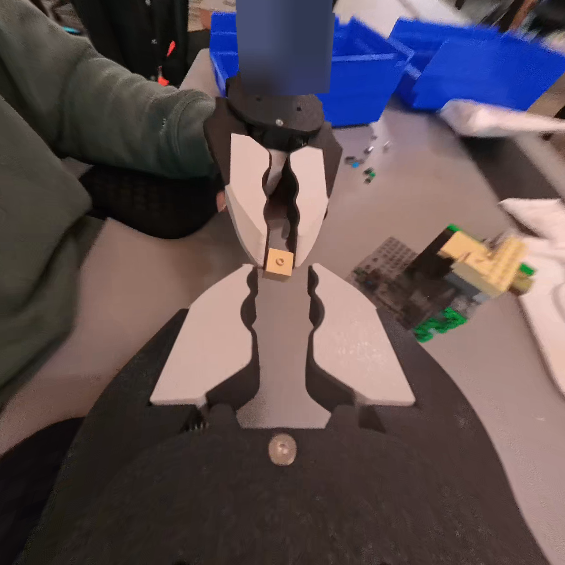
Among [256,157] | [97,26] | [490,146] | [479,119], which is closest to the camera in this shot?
[256,157]

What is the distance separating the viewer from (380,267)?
285mm

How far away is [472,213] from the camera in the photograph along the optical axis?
35.8 cm

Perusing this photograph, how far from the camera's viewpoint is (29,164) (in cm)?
20.1

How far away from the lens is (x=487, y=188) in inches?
15.56

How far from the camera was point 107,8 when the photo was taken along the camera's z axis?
0.828m

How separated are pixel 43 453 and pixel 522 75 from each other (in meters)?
0.857

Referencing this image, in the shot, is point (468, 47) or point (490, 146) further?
point (490, 146)

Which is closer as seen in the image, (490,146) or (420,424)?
(420,424)

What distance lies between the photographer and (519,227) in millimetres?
352

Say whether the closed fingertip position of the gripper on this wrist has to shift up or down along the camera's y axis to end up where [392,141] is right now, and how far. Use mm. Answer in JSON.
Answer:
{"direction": "up", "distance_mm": 255}

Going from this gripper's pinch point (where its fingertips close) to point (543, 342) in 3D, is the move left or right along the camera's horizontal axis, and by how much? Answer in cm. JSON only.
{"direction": "right", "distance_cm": 27.7}

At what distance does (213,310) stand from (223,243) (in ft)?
0.674

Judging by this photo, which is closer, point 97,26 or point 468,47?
point 468,47

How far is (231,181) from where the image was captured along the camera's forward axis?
0.489 feet

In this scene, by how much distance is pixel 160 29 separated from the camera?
915 millimetres

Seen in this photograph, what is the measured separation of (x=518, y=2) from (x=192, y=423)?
3.767 meters

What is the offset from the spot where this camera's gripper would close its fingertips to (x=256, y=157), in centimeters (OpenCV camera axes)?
(-1.8, -7.5, 1.5)

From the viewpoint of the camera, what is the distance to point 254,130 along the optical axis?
168 millimetres

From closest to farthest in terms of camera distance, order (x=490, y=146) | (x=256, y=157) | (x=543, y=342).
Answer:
(x=256, y=157) < (x=543, y=342) < (x=490, y=146)

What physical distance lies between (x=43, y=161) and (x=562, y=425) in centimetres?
52.5

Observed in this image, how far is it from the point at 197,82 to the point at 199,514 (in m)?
0.654

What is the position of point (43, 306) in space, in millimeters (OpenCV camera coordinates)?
(-201, 20, 199)

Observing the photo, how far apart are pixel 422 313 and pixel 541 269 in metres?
0.214

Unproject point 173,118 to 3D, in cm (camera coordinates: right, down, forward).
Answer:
(-11.1, -16.7, 24.1)

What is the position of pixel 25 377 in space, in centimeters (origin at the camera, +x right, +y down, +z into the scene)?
(-20.9, 7.8, 19.2)

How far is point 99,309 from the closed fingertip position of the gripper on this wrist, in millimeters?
202
